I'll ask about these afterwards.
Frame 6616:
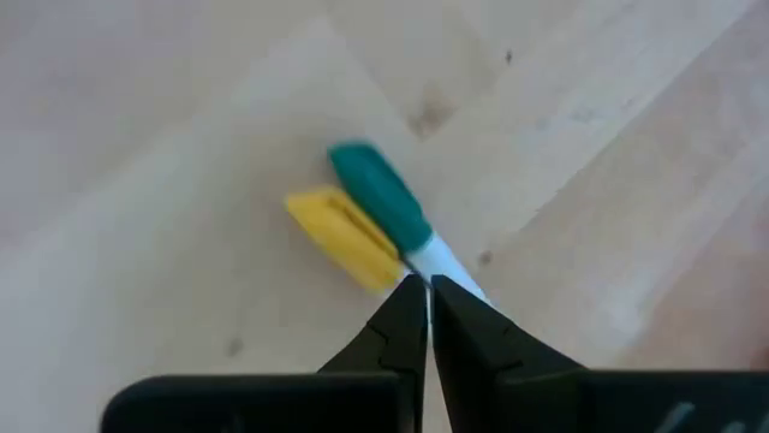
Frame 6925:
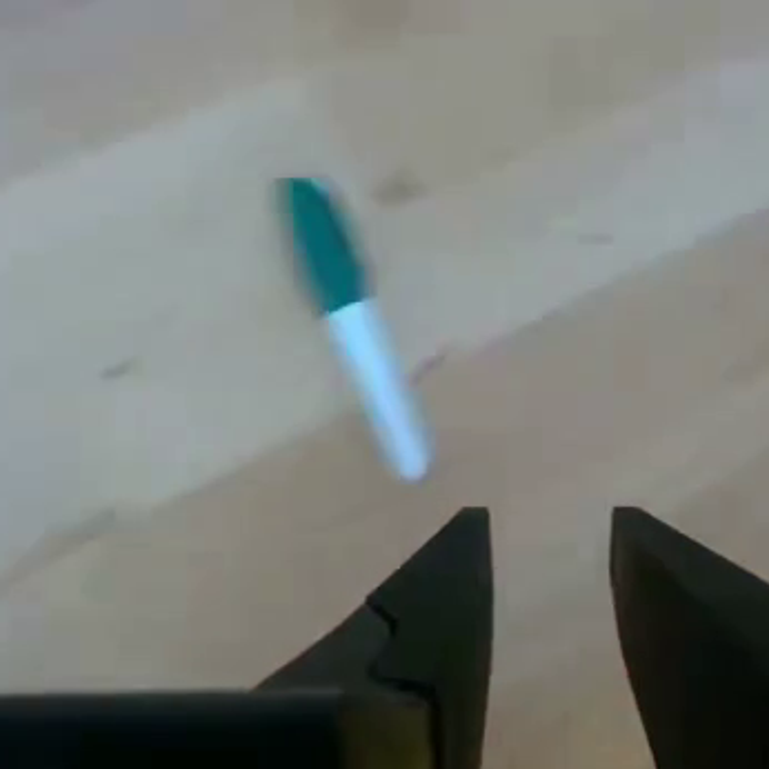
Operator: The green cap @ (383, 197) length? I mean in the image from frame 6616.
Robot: 4.0 centimetres.
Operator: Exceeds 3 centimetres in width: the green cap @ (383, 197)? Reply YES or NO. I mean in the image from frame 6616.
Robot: NO.
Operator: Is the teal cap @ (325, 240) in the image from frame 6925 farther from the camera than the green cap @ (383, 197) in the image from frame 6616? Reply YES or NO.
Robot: YES.
